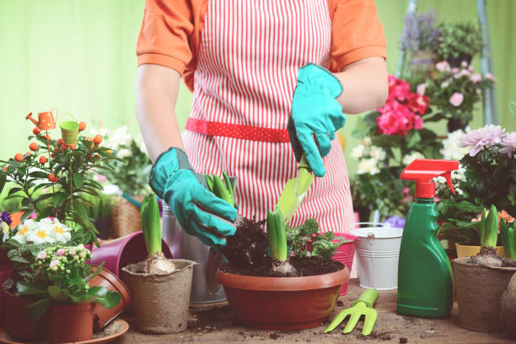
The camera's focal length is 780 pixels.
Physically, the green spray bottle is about 0.26m in length.
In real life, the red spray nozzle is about 0.10m long.
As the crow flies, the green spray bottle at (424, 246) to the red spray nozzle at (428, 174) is 0.12m.
